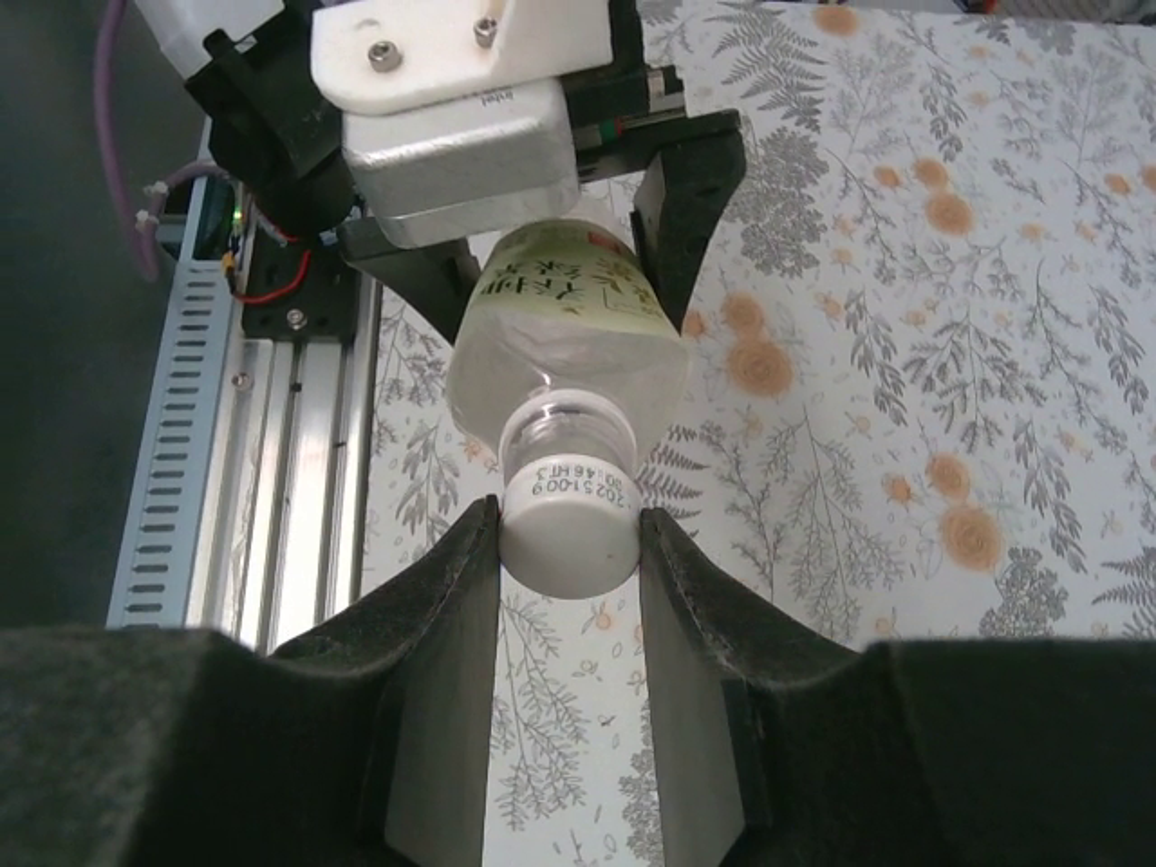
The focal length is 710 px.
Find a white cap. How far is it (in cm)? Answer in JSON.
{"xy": [568, 542], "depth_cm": 14.1}
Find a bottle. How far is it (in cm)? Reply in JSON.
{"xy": [571, 362], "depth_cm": 17.3}
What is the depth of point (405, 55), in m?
0.130
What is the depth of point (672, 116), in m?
0.183
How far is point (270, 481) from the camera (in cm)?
42.2
